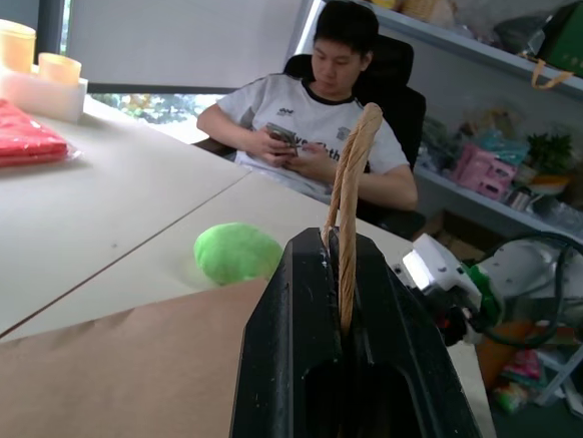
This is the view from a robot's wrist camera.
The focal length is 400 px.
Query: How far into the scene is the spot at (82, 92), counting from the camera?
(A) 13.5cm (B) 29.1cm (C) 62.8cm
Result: (C) 62.8cm
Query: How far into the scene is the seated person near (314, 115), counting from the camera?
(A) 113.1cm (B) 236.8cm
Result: (A) 113.1cm
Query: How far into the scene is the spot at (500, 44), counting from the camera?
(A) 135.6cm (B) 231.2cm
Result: (A) 135.6cm
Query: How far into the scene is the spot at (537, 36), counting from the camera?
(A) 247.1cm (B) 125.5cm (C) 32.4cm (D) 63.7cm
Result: (B) 125.5cm
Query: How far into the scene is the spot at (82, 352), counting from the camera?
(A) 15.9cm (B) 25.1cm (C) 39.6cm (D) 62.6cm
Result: (B) 25.1cm
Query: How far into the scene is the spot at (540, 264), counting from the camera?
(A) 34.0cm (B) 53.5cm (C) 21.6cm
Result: (A) 34.0cm
